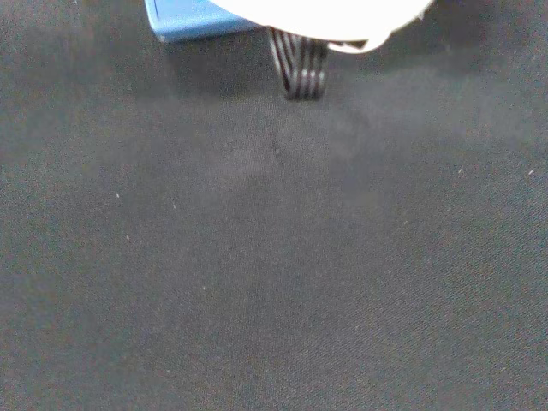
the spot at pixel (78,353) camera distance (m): 0.202
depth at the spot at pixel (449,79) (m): 0.237
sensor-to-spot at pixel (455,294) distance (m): 0.210
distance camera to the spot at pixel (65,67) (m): 0.236
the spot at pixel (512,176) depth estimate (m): 0.224
